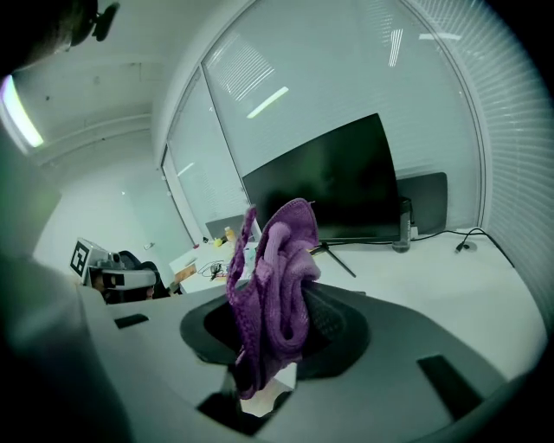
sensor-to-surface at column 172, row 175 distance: 179 cm
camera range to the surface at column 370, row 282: 34 cm
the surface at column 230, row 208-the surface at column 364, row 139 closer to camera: The surface at column 364, row 139
